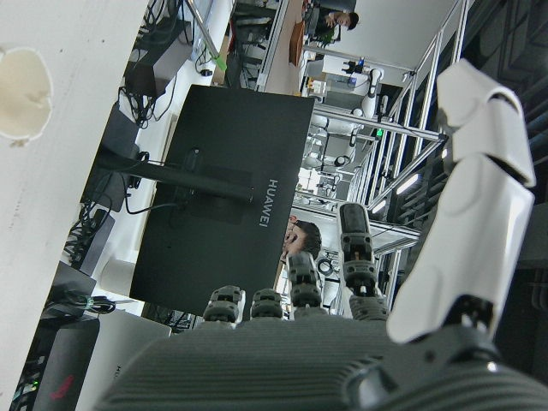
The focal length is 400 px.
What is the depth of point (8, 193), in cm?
51.3
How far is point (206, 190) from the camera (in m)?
0.793
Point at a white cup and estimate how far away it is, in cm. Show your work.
Position in the image: (23, 93)
Opposite edges: (26, 47), (26, 144)
Size in pixels = 144 - 47 = 97 px
Actual size ~ 8.5 cm
Depth = focal length * actual size / size in pixels = 400 * 8.5 / 97 = 35.1 cm
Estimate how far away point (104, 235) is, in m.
0.868
